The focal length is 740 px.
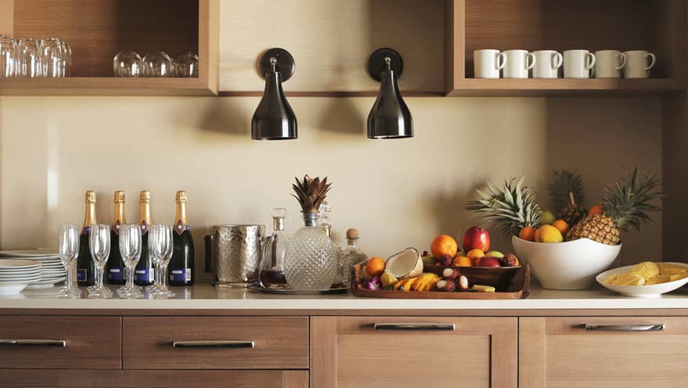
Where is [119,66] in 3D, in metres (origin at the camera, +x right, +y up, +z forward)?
(-0.76, 0.43, 2.50)

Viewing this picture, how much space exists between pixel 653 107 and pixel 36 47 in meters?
2.18

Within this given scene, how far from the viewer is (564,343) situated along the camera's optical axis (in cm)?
213

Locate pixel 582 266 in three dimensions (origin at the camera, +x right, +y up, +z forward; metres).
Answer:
(0.75, -0.23, 2.33)

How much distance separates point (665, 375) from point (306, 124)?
1440 millimetres

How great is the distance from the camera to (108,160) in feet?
8.93

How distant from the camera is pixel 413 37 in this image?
8.86ft

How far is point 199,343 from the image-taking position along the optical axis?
212 centimetres

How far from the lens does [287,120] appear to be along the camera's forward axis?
253 centimetres

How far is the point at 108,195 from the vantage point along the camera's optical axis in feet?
8.91

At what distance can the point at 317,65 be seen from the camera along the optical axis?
2703mm

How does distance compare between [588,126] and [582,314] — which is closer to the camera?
[582,314]

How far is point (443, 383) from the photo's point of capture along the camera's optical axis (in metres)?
2.14

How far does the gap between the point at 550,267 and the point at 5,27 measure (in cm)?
206

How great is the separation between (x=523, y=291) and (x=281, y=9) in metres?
1.33

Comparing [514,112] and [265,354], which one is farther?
[514,112]

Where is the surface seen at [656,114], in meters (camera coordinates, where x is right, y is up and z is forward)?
(1.14, 0.29, 2.71)

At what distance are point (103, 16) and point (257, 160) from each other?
77 cm

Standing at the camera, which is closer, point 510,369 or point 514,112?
point 510,369

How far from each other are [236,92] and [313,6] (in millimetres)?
420

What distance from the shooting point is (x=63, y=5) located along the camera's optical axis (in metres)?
2.71
